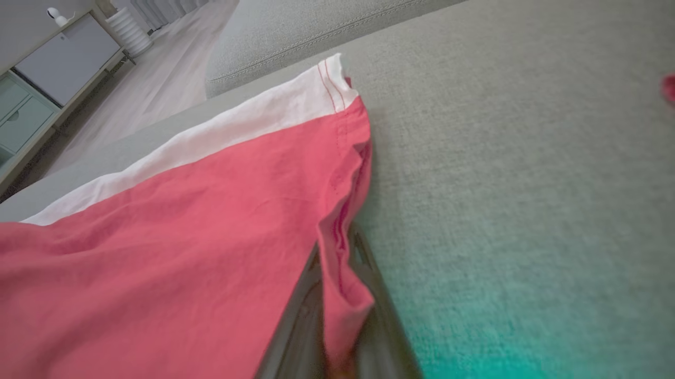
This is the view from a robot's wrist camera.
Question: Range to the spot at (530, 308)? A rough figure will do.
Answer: 8 cm

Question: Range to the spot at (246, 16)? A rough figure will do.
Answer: 47 cm

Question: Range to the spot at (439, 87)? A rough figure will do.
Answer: 15 cm

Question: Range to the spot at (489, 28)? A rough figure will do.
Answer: 17 cm

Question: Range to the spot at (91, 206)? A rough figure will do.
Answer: 18 cm

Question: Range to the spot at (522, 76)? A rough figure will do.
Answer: 13 cm

